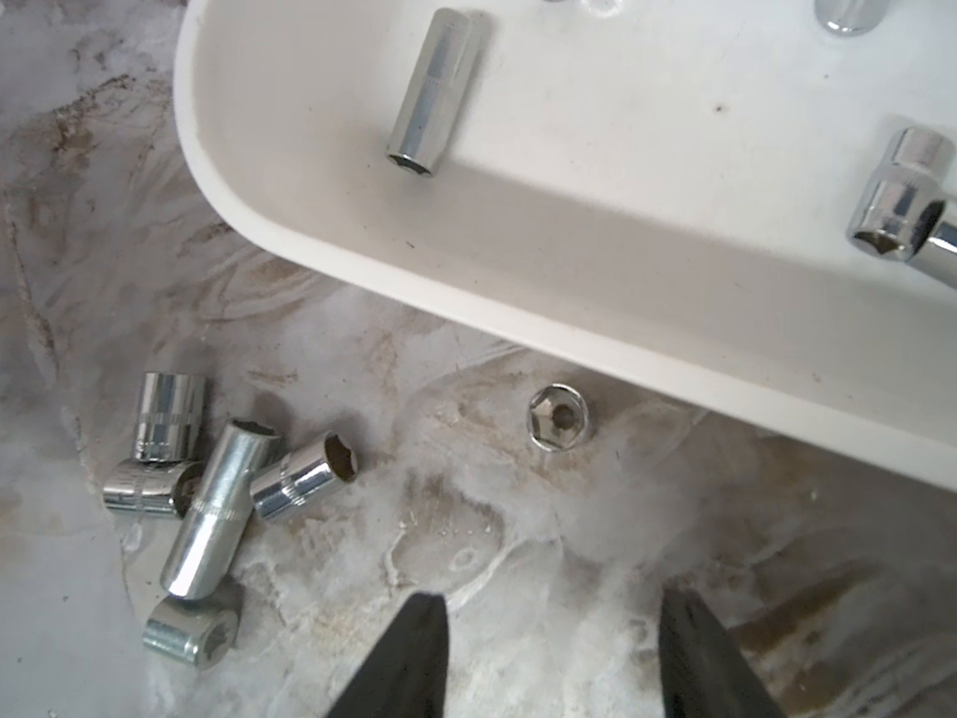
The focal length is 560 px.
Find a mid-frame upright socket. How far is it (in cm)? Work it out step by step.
Location: (557, 419)
Edges: (526, 419), (591, 416)
Span in the image = sqrt((591 - 526)**2 + (419 - 416)**2) = 65 px
Real span ~ 1.9 cm
Distance = focal length * real span / span in the image = 560 * 1.9 / 65 = 16.4 cm
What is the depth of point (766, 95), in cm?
16.9
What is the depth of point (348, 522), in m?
0.173
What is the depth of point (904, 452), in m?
0.088
